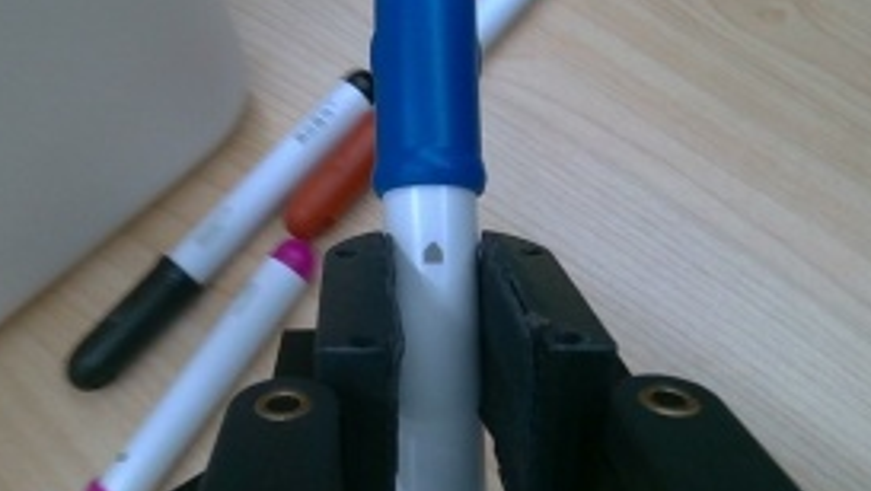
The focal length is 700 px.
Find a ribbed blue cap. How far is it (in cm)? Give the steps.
Position in the image: (425, 55)
Endpoints: (371, 51), (476, 49)
Apparent span = √((476 − 371)² + (51 − 49)²) = 105 px
Real span ≈ 1.7 cm
Distance from the camera = focal length × real span / apparent span = 700 × 1.7 / 105 = 11.3 cm
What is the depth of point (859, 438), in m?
0.193
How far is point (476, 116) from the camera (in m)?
0.112
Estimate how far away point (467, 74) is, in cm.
11.1
